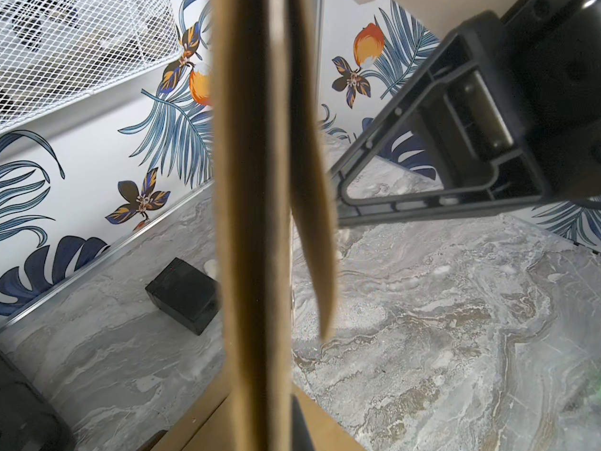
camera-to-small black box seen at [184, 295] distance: 48.7 centimetres
